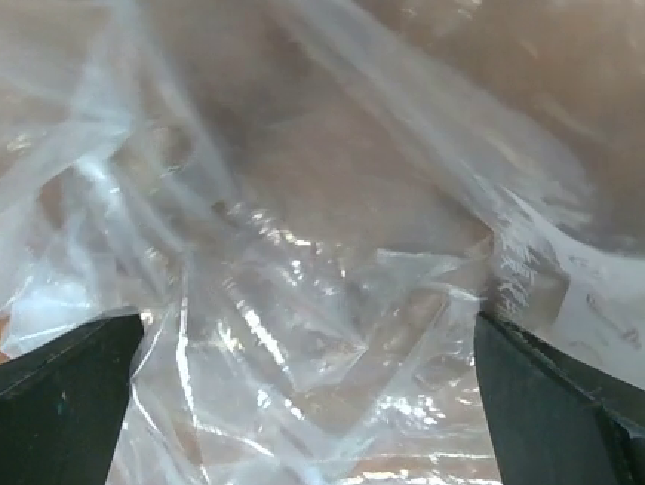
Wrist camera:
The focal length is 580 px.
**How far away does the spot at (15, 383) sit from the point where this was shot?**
3.7 inches

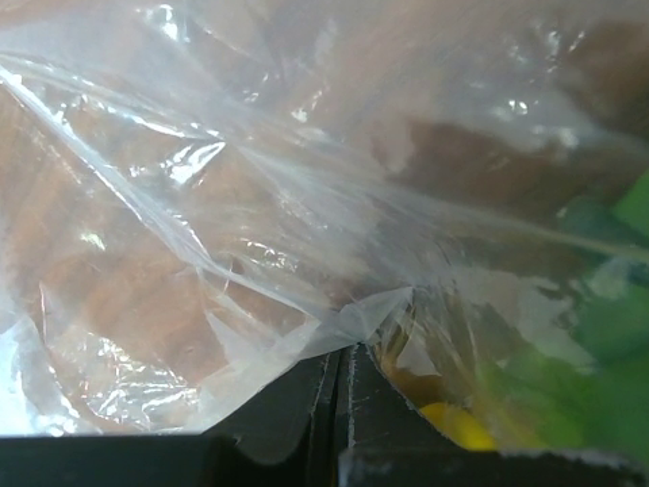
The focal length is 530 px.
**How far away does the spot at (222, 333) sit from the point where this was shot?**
6.5 inches

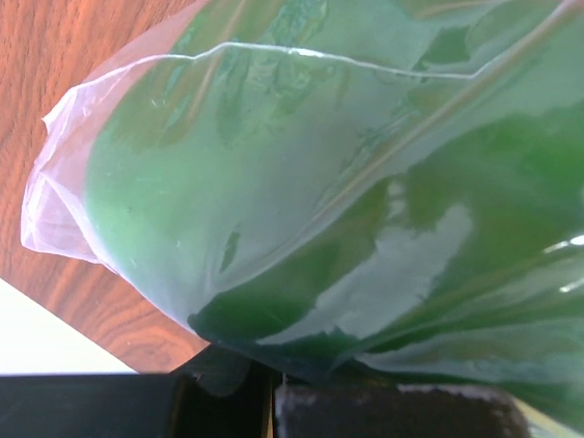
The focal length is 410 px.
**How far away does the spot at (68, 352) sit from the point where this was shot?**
12.7 inches

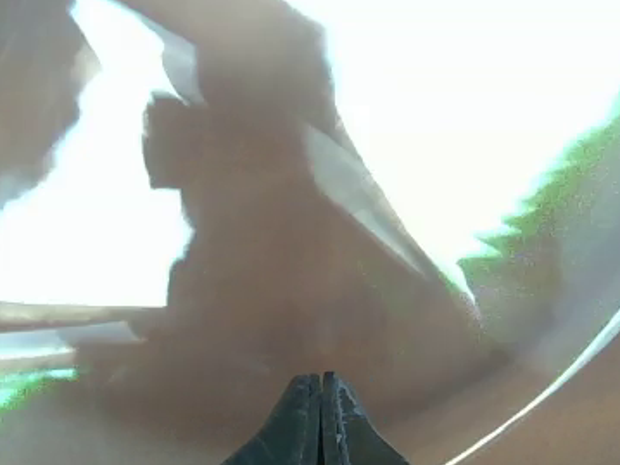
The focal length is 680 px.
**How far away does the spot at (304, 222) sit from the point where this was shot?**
6.4 inches

